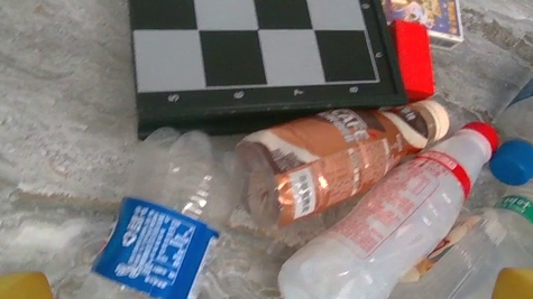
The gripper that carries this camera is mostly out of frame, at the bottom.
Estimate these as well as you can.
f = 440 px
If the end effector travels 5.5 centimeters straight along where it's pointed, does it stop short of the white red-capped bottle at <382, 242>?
yes
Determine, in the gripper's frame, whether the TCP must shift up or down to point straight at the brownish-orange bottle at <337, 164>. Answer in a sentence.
For pointing at the brownish-orange bottle at <337, 164>, the required vertical shift in the gripper's frame is down.
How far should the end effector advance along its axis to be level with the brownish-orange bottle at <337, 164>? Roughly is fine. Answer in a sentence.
That'd be 15 centimeters.
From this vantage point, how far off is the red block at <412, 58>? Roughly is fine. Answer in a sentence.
It's roughly 33 centimeters from the lens.
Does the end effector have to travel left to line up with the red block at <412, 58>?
no
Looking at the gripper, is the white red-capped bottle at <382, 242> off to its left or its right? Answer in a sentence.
The answer is right.
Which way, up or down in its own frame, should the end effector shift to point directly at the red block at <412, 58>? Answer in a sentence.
In the tool frame, pointing straight at the red block at <412, 58> requires the gripper to move down.
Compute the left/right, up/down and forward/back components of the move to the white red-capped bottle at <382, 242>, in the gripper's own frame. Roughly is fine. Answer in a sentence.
The gripper should go 6 centimeters to the right, 9 centimeters down and 13 centimeters forward.
